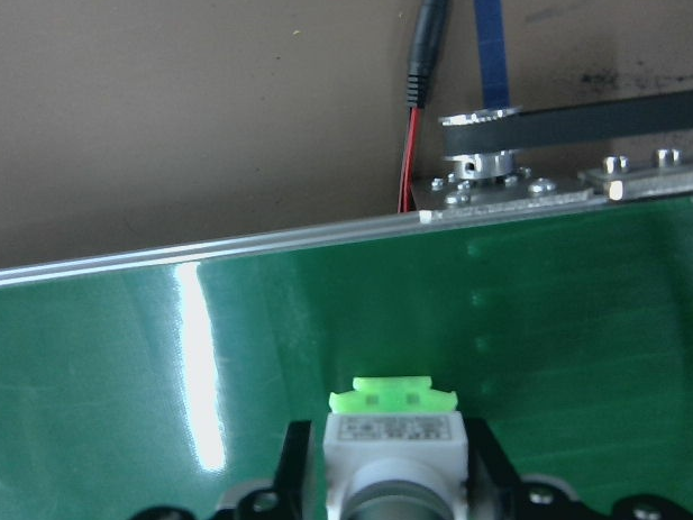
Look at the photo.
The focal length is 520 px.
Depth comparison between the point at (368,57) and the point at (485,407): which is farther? the point at (368,57)
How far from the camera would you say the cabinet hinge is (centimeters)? I can't tell, because I don't see any cabinet hinge.
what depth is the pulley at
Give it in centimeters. 17.0 cm
